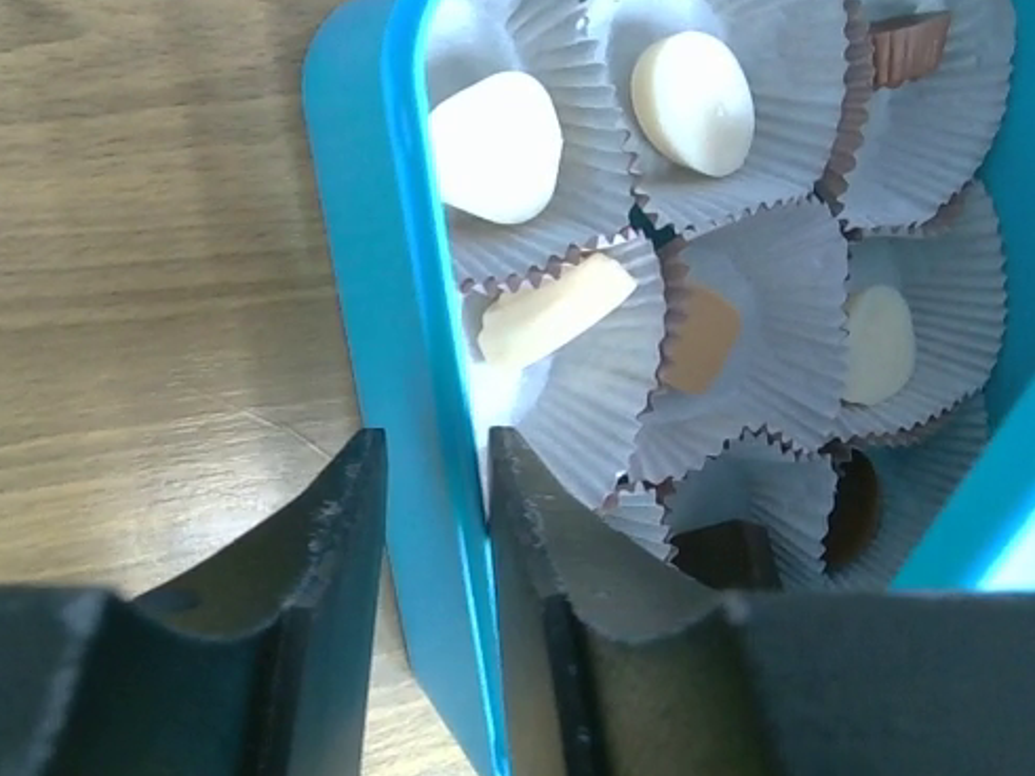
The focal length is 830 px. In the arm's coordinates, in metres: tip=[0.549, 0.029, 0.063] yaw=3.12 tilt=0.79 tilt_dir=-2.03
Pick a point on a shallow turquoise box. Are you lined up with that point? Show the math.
Shallow turquoise box: at (405, 355)
Going straight down, the gripper lands at: (430, 440)
Offset right in the picture ≈ -0.004 m
Offset up in the picture ≈ 0.016 m
Picture right, in the arm's axes = (cos(yaw), sin(yaw)) = (cos(3.12), sin(3.12)) = (-1.000, 0.022)
Picture up, in the arm's axes = (-sin(yaw), cos(yaw)) = (-0.022, -1.000)
Move = offset right × picture right + offset up × picture up = -0.004 × (-1.000, 0.022) + 0.016 × (-0.022, -1.000) = (0.004, -0.016) m
New position = tip + move = (0.549, 0.029) + (0.004, -0.016) = (0.553, 0.013) m
Length of the move = √(0.004² + (-0.016)²) = 0.016 m
Lined up (within 0.02 m)? 0.016 < 0.02, so yes
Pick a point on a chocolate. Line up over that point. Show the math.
Chocolate: at (907, 43)
Going straight down, the gripper lands at: (430, 440)
Offset right in the picture ≈ 0.128 m
Offset up in the picture ≈ 0.078 m
Picture right, in the arm's axes = (cos(yaw), sin(yaw)) = (cos(3.12), sin(3.12)) = (-1.000, 0.022)
Picture up, in the arm's axes = (-sin(yaw), cos(yaw)) = (-0.022, -1.000)
Move = offset right × picture right + offset up × picture up = 0.128 × (-1.000, 0.022) + 0.078 × (-0.022, -1.000) = (-0.130, -0.075) m
New position = tip + move = (0.549, 0.029) + (-0.130, -0.075) = (0.419, -0.046) m
Length of the move = √((-0.130)² + (-0.075)²) = 0.150 m
Lined up to begin with (within 0.02 m)? 0.150 ≥ 0.02, so no
